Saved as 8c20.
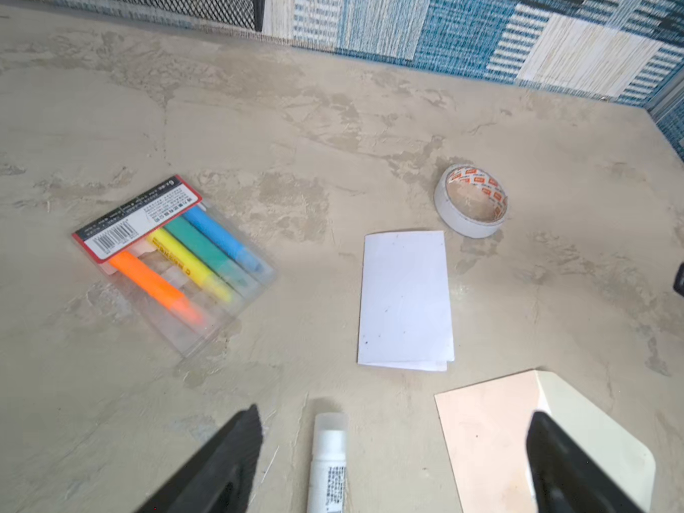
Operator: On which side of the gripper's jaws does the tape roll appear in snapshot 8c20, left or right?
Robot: right
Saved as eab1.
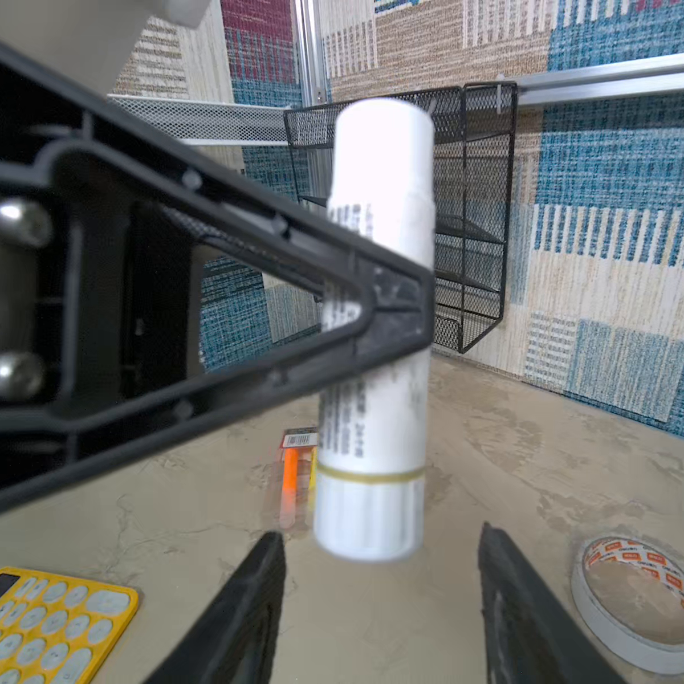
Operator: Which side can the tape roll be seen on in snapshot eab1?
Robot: right
